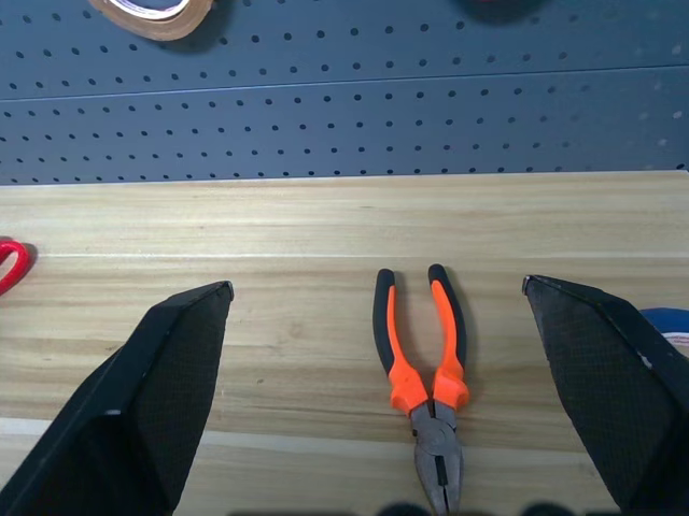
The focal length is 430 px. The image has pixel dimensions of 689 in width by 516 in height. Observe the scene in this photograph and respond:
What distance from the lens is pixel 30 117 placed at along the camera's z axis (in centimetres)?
38.2

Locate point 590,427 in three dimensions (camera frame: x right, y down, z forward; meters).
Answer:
(0.046, 0.031, 0.077)

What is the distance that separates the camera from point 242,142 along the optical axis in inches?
15.20

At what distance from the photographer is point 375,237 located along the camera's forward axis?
0.331 meters

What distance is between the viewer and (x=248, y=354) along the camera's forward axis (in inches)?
10.14

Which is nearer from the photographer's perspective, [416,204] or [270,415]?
[270,415]

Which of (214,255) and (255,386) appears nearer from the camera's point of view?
(255,386)

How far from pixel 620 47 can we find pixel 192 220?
35.7cm

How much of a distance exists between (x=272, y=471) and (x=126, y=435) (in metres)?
0.168

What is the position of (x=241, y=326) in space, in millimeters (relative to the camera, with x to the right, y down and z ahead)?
(-64, 44, 274)

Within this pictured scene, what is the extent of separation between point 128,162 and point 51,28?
12.4cm

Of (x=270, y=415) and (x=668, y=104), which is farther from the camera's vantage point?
(x=668, y=104)

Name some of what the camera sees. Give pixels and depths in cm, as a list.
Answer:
- orange-and-black pliers (404, 388): 21.0 cm

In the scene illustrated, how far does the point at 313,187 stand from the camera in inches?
15.28

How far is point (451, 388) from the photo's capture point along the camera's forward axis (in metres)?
0.206

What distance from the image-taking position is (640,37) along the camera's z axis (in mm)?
295

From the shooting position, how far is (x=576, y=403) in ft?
0.266

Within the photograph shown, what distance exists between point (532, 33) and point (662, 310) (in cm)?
20.5
